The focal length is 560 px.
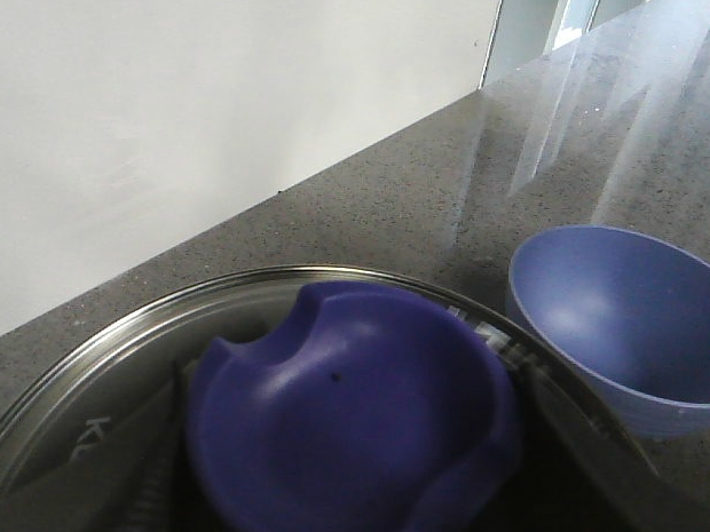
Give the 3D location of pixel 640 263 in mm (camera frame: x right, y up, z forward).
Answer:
(194, 2, 385)

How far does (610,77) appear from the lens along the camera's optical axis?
0.790m

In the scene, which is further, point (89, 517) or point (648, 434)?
point (648, 434)

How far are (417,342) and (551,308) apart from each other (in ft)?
1.000

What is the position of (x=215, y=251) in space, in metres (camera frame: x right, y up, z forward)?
(-0.107, 0.012, 0.434)

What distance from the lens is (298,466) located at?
0.094 m

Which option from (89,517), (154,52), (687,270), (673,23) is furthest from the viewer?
(673,23)

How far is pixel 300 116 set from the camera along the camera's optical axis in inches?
18.59

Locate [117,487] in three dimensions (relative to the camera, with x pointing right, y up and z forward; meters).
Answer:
(-0.028, -0.026, 0.069)

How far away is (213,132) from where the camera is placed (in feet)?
1.332

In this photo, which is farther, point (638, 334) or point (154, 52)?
point (638, 334)

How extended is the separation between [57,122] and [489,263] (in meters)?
0.315

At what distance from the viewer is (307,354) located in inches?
4.10

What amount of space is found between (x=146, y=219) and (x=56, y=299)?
76mm

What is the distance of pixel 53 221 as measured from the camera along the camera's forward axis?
34.2cm

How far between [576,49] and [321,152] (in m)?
0.558

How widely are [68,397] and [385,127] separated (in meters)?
0.485

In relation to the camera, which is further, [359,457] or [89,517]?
[359,457]

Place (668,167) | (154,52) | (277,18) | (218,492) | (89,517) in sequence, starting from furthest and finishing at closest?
(668,167)
(277,18)
(154,52)
(218,492)
(89,517)

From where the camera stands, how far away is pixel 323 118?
0.499 metres

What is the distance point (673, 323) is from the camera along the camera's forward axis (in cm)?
37.4

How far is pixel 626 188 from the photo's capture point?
56.4 cm

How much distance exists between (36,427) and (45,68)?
0.221 meters
